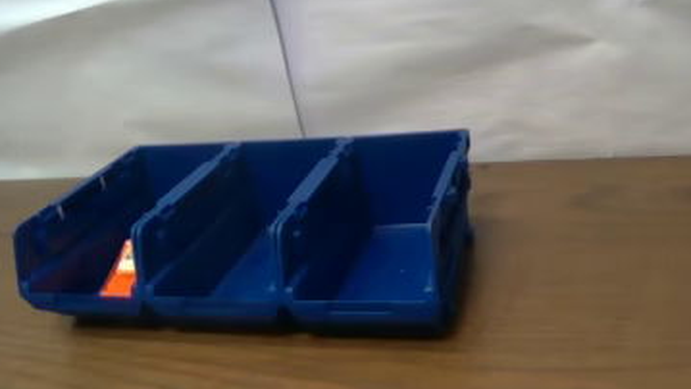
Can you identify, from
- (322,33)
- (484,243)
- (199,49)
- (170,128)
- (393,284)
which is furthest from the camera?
(170,128)

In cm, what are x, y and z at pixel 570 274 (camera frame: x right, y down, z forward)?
(15.5, 5.5, 41.6)

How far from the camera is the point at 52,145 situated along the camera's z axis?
763 mm

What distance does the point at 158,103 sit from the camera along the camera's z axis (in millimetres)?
688

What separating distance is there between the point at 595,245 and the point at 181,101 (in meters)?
0.44

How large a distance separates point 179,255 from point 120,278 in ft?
0.19

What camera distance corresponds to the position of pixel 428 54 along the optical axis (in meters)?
0.57

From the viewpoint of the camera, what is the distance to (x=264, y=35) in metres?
0.61

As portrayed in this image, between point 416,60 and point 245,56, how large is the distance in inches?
6.61

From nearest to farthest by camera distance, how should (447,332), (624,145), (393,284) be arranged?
(447,332), (393,284), (624,145)

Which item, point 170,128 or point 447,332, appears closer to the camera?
point 447,332

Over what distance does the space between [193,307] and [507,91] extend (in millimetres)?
327

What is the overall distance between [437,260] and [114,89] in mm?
466

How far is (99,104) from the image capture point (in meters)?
0.71

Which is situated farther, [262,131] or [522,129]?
[262,131]

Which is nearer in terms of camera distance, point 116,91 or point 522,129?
point 522,129

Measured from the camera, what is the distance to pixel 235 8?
2.004ft

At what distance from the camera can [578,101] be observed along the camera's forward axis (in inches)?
21.44

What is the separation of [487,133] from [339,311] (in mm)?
275

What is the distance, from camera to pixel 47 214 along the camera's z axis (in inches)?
18.76

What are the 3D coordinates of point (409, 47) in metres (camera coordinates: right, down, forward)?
(0.059, -0.132, 0.573)

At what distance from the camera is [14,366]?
0.45 meters

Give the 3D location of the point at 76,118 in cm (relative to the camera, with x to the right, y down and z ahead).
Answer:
(-28.9, -8.1, 73.5)
